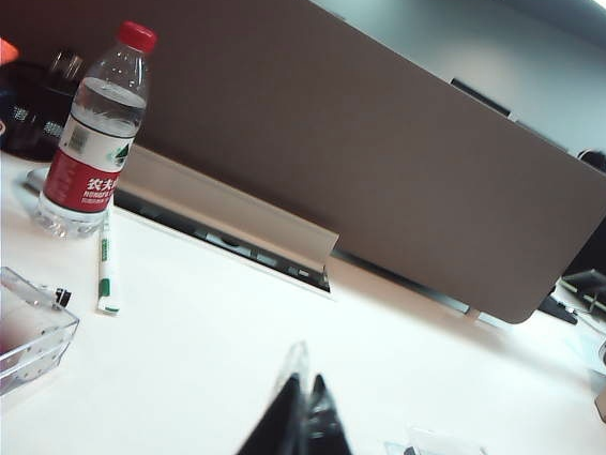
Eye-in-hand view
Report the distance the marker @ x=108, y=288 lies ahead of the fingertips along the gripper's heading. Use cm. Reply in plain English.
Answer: Approximately 29.5 centimetres.
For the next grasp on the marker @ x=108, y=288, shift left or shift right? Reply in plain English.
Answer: The marker @ x=108, y=288? left.
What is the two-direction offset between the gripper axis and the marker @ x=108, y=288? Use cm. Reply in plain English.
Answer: Move 22.2 centimetres left and 21.7 centimetres down.
